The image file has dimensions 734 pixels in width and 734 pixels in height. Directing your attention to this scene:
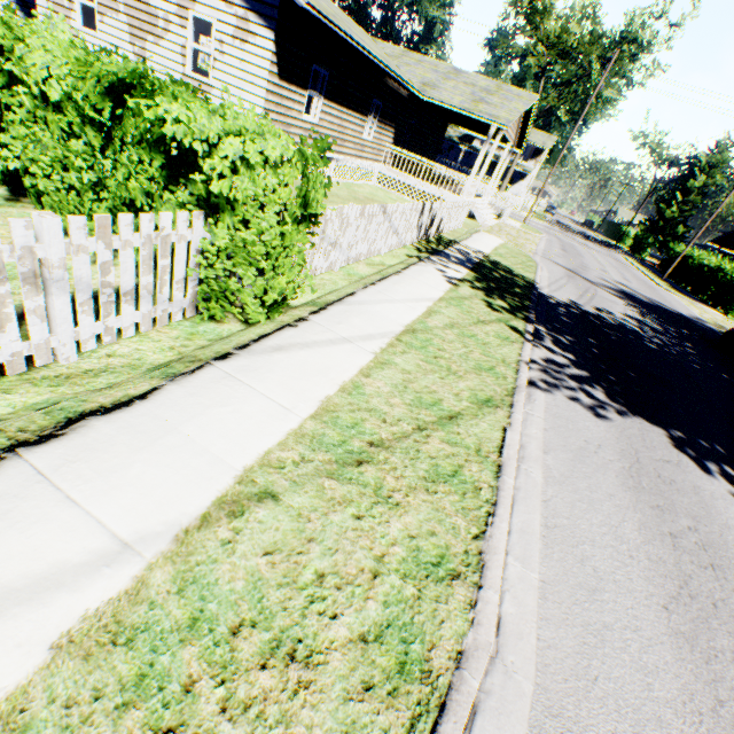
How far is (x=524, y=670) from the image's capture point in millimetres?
2469

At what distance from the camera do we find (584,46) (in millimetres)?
35781

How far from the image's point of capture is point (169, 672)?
181cm

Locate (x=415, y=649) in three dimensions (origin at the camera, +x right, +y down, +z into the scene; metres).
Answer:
(0.30, 1.73, 2.25)

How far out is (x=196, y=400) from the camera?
330cm

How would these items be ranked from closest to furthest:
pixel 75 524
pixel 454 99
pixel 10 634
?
1. pixel 10 634
2. pixel 75 524
3. pixel 454 99

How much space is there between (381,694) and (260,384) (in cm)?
265

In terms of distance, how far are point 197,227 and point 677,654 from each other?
18.8 ft

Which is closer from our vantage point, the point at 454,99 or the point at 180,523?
the point at 180,523

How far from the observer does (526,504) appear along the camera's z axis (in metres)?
3.78

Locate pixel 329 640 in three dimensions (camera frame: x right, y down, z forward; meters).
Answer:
(-0.22, 1.59, 2.14)

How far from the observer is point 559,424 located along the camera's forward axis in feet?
17.5

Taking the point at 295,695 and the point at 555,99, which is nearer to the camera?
the point at 295,695

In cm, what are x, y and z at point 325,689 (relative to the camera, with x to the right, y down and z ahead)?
(-22, 172, 195)

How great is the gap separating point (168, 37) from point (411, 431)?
49.4 feet

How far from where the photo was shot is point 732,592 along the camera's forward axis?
3.69m

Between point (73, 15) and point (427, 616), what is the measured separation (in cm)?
2014

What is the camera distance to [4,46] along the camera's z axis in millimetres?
4340

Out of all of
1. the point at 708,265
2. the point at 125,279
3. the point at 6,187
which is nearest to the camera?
the point at 125,279

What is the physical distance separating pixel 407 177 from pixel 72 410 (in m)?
20.1

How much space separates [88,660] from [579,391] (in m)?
7.09

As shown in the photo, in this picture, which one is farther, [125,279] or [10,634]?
[125,279]

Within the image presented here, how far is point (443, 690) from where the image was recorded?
6.95 feet
